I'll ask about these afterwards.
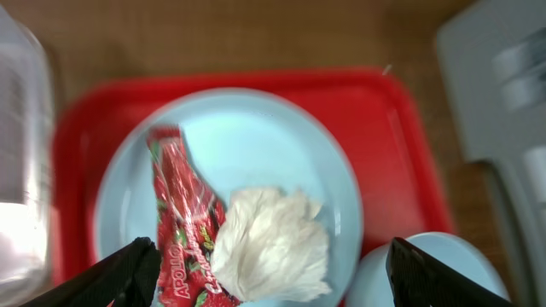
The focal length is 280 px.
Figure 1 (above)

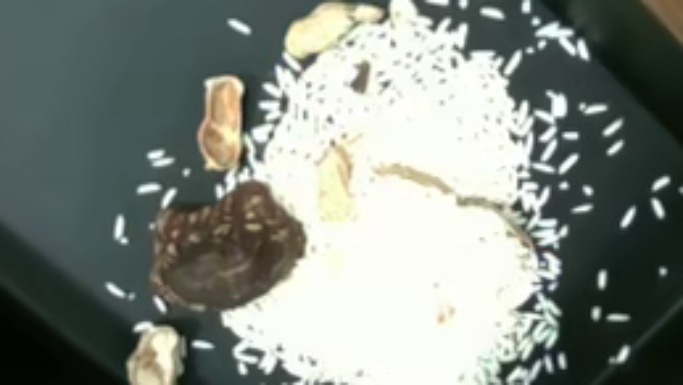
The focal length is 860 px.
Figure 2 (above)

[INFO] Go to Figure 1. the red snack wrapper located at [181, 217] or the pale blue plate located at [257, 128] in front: The red snack wrapper.
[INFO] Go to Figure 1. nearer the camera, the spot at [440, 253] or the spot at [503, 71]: The spot at [440, 253].
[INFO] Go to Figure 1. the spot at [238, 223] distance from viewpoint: 20 cm.
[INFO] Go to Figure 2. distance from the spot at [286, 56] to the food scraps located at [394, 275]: 7 cm.
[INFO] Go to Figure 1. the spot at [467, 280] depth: 6 cm.
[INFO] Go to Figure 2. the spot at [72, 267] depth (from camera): 25 cm.
